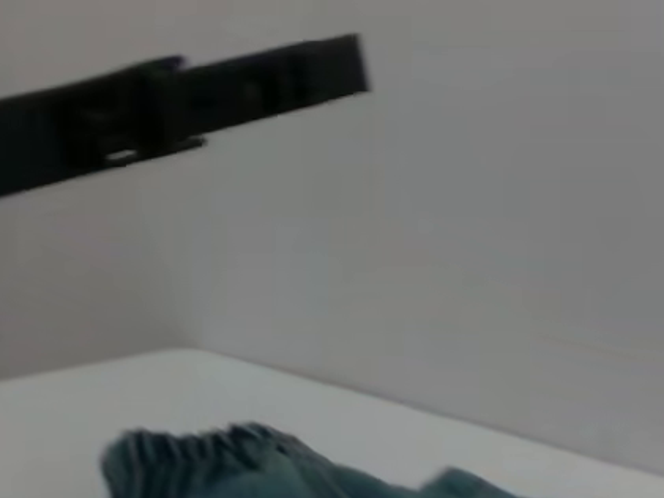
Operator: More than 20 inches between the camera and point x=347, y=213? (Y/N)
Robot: Y.
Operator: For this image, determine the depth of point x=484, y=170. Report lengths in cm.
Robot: 56.1 centimeters.
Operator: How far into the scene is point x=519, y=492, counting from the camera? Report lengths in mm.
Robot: 485 millimeters.
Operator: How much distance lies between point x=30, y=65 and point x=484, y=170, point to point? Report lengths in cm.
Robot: 52.6 centimeters.
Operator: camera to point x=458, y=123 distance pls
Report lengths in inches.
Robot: 22.5 inches.
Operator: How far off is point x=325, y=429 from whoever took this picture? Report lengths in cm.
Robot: 58.9 centimeters.
